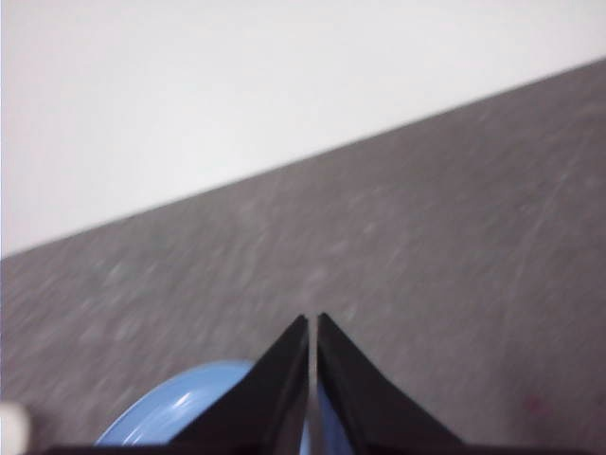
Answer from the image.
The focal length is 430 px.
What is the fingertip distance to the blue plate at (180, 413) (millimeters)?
I estimate 297 mm.
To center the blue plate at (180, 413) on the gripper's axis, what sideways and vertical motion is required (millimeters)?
It's 111 mm to the left and 209 mm down.
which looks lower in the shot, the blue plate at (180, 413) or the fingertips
The blue plate at (180, 413) is lower in the shot.
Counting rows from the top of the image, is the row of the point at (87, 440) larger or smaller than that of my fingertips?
The row number is larger for the point at (87, 440).
